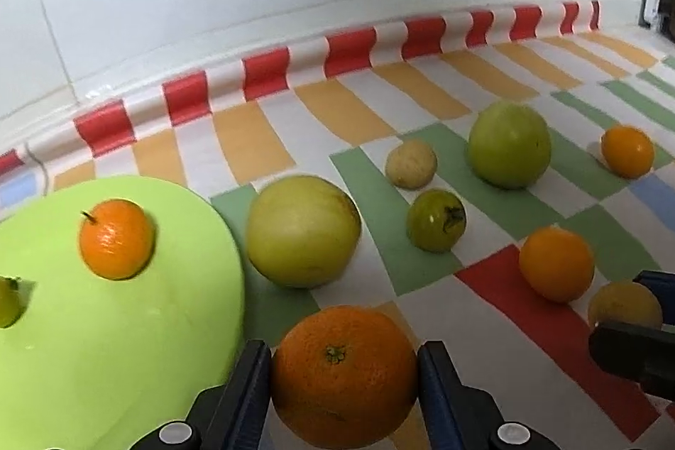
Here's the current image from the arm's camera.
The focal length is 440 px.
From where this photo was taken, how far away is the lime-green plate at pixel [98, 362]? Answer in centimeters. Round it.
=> Depth: 17 centimeters.
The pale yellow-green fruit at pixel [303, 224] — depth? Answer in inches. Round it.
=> It's about 7 inches away.
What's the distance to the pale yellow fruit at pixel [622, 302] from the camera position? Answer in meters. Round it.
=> 0.12 meters.
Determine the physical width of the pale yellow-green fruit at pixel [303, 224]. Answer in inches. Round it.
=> Around 2 inches, I'd say.
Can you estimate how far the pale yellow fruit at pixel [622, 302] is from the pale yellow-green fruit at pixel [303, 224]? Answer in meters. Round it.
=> The distance is about 0.12 meters.
